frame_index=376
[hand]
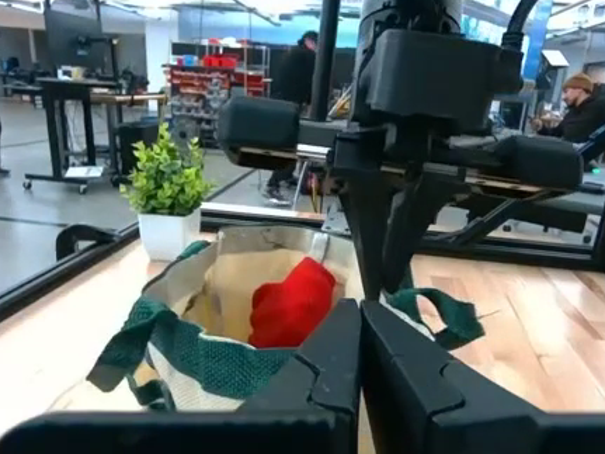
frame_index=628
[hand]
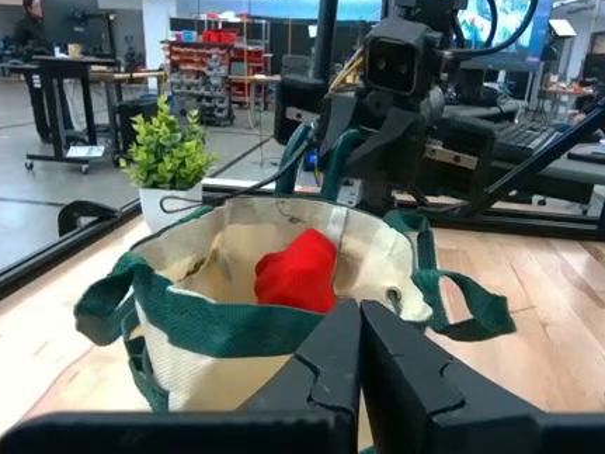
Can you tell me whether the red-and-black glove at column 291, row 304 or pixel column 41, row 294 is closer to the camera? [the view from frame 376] red-and-black glove at column 291, row 304
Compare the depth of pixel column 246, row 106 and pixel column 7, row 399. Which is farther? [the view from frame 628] pixel column 246, row 106
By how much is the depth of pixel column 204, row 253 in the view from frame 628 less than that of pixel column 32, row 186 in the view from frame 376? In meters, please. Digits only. 3.71
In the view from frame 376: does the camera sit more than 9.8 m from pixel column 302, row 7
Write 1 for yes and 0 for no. 0
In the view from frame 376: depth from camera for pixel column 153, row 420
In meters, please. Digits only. 0.04
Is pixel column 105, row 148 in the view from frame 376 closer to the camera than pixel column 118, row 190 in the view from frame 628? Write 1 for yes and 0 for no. 0
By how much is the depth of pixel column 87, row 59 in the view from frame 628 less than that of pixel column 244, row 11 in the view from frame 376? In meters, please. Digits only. 0.71
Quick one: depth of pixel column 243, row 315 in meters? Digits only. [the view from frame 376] 0.33
